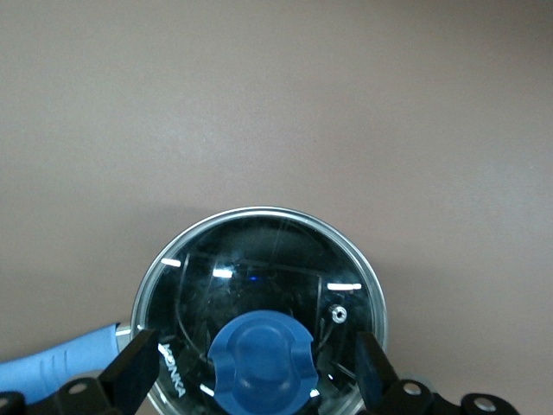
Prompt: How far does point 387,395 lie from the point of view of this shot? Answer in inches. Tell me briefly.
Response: Point 387,395 has a depth from the camera of 4.0 inches.

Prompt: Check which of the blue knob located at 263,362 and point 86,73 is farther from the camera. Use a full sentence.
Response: In terms of distance to the camera, between the blue knob located at 263,362 and point 86,73 the larger belongs to point 86,73.

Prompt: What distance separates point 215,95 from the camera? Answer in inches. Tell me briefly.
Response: The depth of point 215,95 is 11.5 inches.

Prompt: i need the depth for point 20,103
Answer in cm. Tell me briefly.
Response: In camera coordinates, point 20,103 has a depth of 28.1 centimeters.

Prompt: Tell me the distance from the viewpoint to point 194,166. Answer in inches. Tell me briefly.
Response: In camera coordinates, point 194,166 has a depth of 11.6 inches.

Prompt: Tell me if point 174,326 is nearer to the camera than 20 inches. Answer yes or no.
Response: Yes

